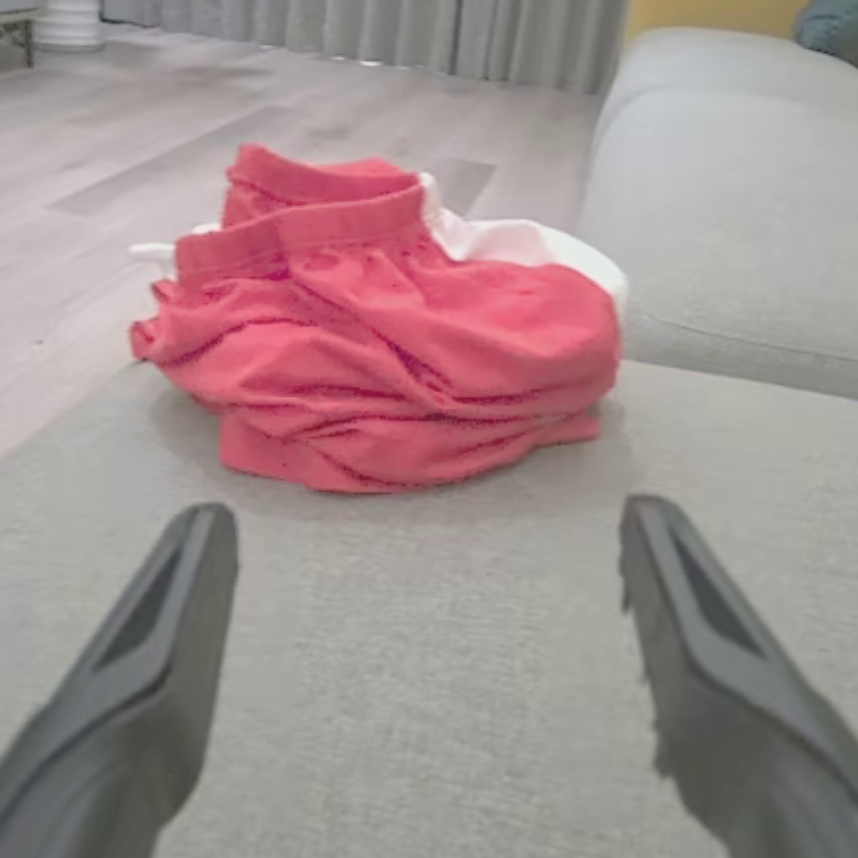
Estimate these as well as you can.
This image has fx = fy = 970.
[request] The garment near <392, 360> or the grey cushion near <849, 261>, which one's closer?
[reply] the garment
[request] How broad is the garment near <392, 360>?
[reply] 16.4 cm
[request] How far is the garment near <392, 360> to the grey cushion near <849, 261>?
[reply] 54.4 cm
